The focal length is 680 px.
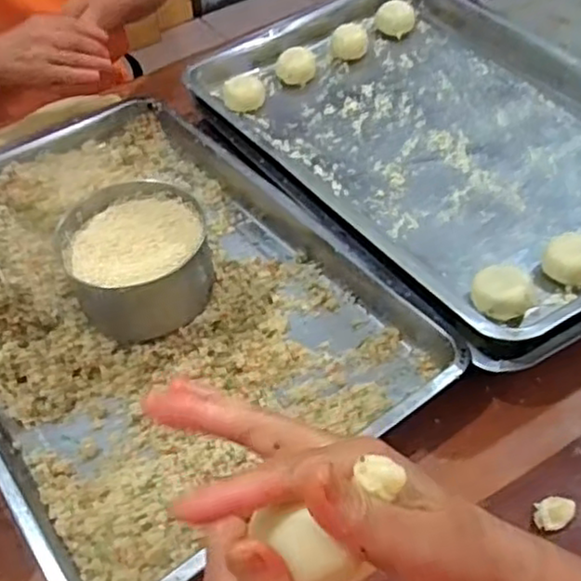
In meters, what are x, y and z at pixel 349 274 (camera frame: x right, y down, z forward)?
(0.059, -0.015, 0.701)

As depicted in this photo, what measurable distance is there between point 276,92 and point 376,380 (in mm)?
491

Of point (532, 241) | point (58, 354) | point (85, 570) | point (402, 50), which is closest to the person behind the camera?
point (85, 570)

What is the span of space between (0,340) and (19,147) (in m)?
0.331

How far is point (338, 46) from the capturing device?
3.261ft

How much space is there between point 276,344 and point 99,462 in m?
0.201

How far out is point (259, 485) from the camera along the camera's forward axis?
0.867 ft

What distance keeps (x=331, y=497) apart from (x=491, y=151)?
670mm

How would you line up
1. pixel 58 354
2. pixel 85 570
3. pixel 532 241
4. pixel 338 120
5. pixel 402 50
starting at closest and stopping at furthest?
pixel 85 570, pixel 58 354, pixel 532 241, pixel 338 120, pixel 402 50

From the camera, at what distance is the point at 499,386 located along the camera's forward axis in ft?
2.084

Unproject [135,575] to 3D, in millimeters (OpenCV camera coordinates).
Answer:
(-121, 222, 509)

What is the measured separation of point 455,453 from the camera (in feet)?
1.914

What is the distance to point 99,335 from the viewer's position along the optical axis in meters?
0.661

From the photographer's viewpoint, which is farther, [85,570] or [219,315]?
[219,315]

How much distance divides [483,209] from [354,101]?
0.250m

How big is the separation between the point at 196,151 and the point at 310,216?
0.744 ft

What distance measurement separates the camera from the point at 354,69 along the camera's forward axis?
97.4cm

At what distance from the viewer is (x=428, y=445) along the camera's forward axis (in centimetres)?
60.6

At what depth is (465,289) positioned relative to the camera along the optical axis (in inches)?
26.48

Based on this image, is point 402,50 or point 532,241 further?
point 402,50

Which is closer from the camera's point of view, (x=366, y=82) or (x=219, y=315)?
(x=219, y=315)

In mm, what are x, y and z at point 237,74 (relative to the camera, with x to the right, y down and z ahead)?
(-74, -296, 961)

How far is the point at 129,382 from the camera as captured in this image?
0.647m
